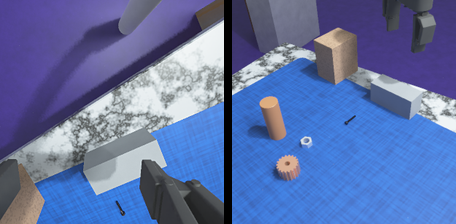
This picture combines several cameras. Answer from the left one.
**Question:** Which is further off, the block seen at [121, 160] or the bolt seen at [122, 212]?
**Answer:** bolt

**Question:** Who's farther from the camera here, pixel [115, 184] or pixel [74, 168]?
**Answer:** pixel [74, 168]

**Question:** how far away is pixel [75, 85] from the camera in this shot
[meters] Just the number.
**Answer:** 0.882

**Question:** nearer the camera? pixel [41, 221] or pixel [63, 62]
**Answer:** pixel [41, 221]

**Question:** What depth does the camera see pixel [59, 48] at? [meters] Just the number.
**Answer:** 0.830

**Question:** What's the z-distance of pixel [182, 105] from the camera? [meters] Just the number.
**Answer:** 0.238

